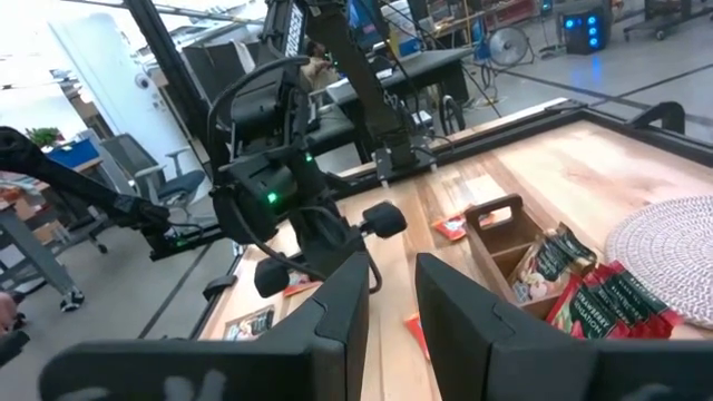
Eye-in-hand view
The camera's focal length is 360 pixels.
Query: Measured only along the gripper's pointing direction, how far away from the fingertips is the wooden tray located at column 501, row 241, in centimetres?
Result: About 30.5 centimetres, forward only.
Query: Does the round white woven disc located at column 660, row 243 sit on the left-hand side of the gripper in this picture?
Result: no
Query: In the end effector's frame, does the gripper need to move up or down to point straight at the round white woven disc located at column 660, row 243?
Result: The gripper should go down.
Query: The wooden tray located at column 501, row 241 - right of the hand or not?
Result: yes
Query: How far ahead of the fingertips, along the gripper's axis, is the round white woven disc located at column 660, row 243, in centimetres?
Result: 23.1 centimetres from the fingertips.
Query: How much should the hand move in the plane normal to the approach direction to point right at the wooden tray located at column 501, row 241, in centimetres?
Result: Go 16.7 centimetres right and 14.4 centimetres down.
